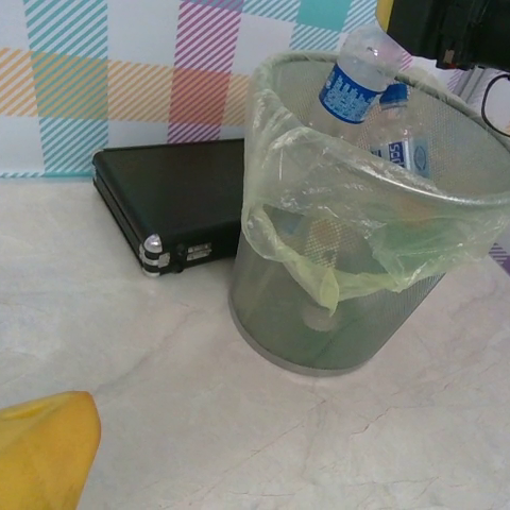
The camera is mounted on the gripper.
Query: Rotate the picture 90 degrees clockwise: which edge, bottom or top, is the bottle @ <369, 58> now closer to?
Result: bottom
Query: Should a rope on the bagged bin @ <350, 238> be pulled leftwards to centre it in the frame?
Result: yes
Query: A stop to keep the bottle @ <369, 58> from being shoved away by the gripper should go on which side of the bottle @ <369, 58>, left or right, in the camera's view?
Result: right
